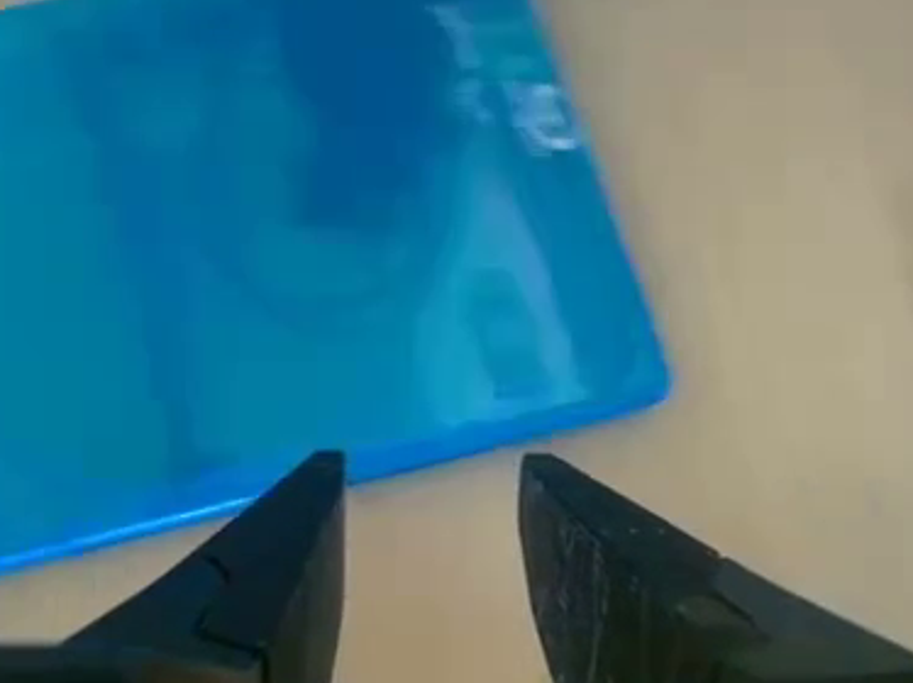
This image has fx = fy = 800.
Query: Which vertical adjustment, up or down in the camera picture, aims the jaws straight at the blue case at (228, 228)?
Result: up
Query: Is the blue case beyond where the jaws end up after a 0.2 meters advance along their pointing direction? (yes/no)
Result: no
